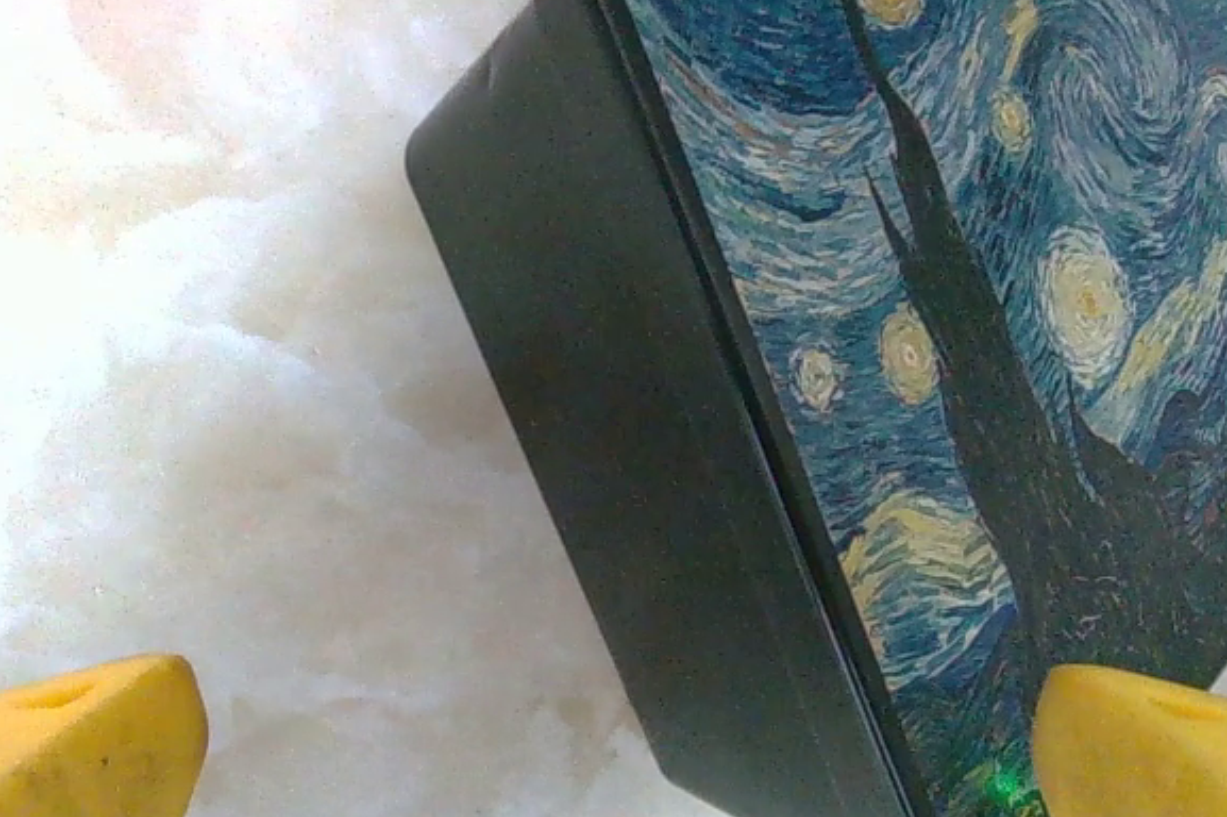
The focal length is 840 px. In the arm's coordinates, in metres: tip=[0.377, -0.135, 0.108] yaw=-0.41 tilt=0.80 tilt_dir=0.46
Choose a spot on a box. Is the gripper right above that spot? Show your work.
Box: pixel (1009, 307)
Going straight down, the gripper lands at: (366, 610)
Gap right in the picture ≈ 0.085 m
Gap up in the picture ≈ 0.058 m
Picture right, in the arm's axes = (cos(yaw), sin(yaw)) = (cos(-0.41), sin(-0.41)) = (0.917, -0.399)
Picture up, in the arm's axes = (-sin(yaw), cos(yaw)) = (0.399, 0.917)
Move = gap right × picture right + gap up × picture up = 0.085 × (0.917, -0.399) + 0.058 × (0.399, 0.917) = (0.101, 0.019) m
Target = tip + move = (0.377, -0.135) + (0.101, 0.019) = (0.478, -0.116) m
Distance to move = √(0.101² + 0.019²) = 0.103 m
Lined up (within 0.02 m)? 0.103 ≥ 0.02, so no
